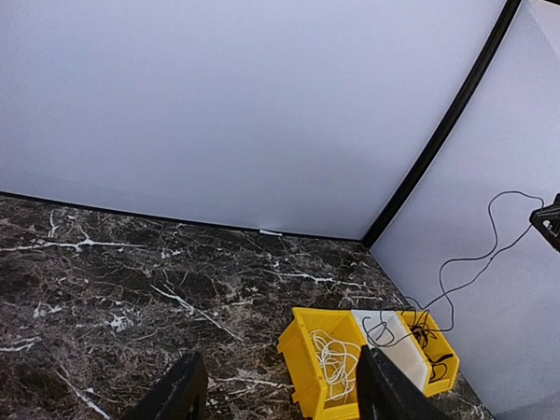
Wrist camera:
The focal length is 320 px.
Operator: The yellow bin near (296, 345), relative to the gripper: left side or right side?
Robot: right
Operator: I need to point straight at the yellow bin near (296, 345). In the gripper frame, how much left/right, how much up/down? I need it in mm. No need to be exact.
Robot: right 28 / down 295
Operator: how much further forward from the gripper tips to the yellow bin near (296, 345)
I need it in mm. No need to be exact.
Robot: 253
